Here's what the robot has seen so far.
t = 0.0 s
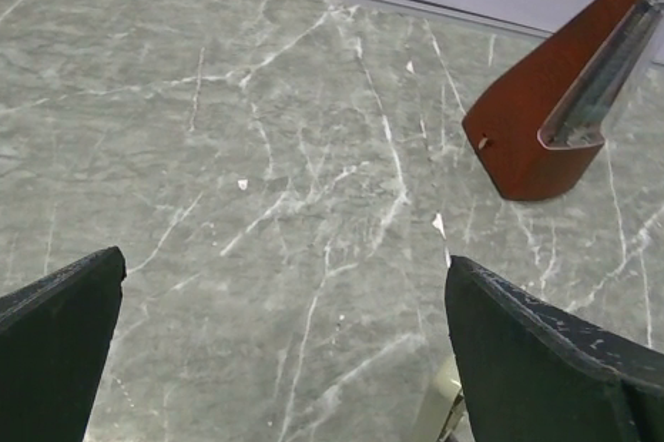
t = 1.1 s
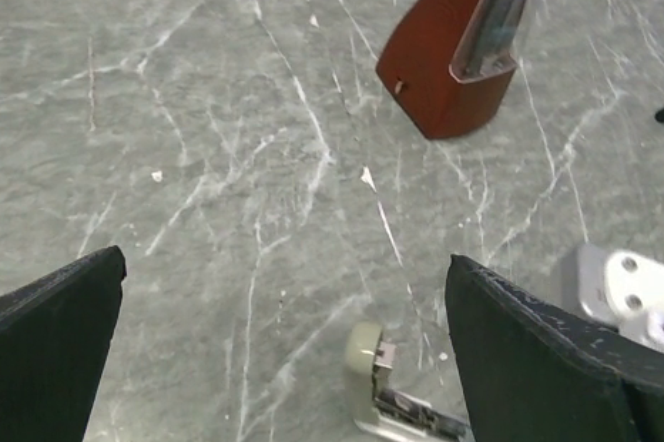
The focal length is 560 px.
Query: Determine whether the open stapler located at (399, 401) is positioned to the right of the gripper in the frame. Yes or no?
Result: yes
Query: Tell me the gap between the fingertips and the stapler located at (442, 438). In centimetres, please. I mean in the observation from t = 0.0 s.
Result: 26.4cm
